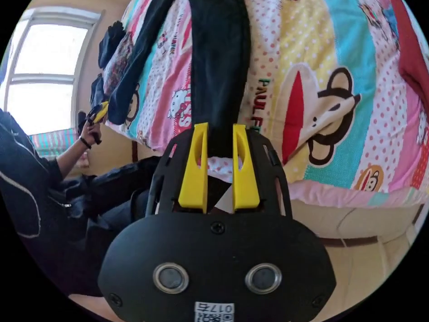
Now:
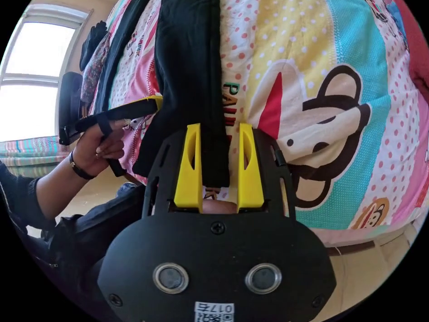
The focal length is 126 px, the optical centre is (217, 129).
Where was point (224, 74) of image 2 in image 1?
[258, 73]
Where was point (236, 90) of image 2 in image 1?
[268, 83]
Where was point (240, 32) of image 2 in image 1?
[269, 42]
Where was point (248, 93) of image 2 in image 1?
[276, 84]
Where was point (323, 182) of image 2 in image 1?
[329, 146]
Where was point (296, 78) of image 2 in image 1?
[310, 75]
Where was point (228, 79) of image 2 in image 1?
[262, 76]
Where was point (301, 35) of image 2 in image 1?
[312, 45]
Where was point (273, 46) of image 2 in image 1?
[293, 53]
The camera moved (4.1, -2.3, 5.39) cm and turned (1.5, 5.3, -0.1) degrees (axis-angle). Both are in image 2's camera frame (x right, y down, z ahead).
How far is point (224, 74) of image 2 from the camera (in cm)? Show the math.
Same point in image 1: (258, 73)
Lens distortion: too large to triangulate
Estimated depth ≈ 13.6 cm
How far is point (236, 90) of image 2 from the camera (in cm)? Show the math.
Same point in image 1: (268, 83)
Lens distortion: too large to triangulate
Estimated depth ≈ 13.0 cm
